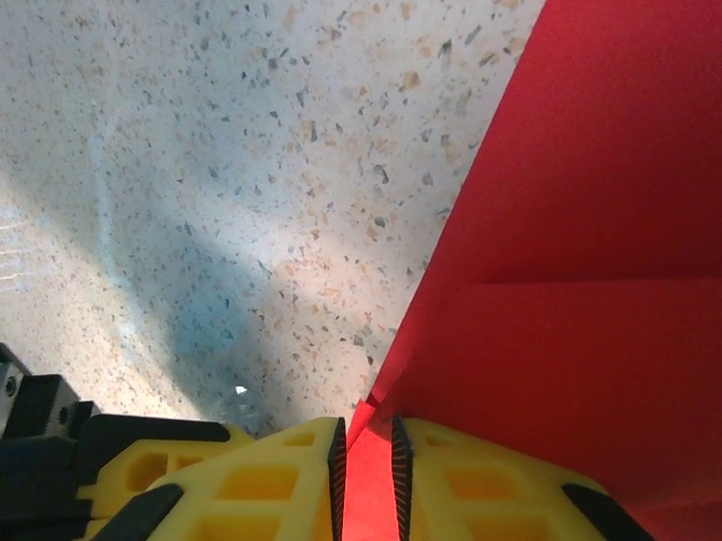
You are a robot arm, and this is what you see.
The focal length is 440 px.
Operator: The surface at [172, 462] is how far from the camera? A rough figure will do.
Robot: around 12 centimeters
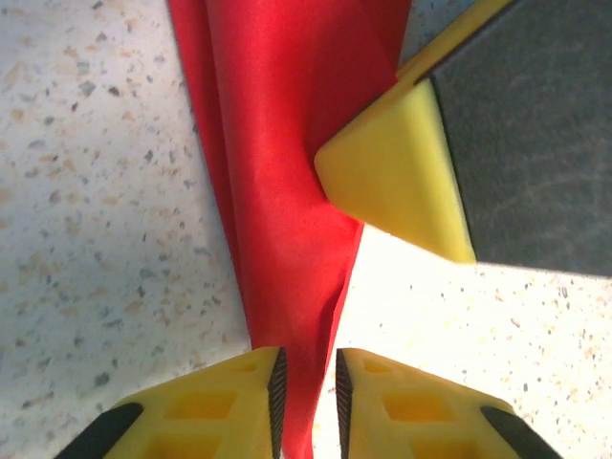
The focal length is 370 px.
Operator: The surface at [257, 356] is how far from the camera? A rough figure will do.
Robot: around 8 centimeters
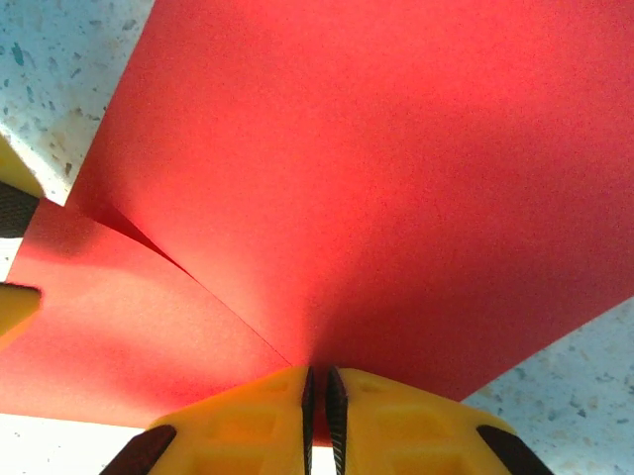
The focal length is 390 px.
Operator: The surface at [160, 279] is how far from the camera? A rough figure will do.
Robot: around 10 centimeters
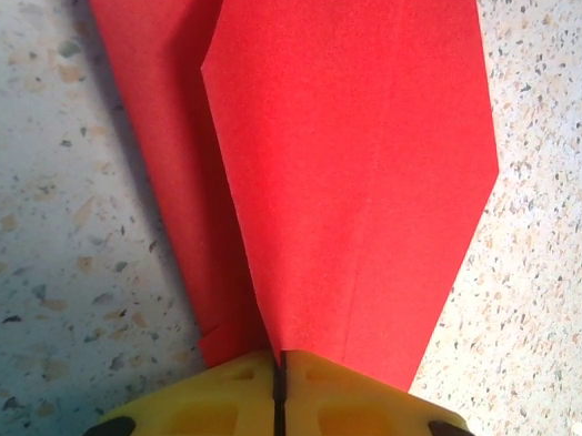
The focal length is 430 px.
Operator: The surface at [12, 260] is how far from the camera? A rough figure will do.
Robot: around 6 centimeters
